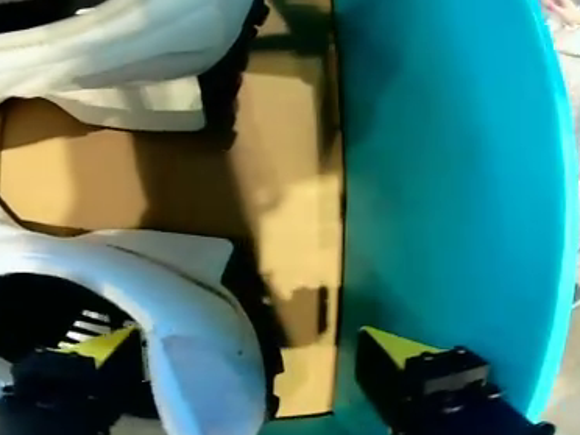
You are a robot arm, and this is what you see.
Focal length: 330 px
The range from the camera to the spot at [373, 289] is 151 millimeters.
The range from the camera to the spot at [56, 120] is 148 millimeters.
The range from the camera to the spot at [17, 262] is 70 millimeters.
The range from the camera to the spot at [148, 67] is 106 millimeters.
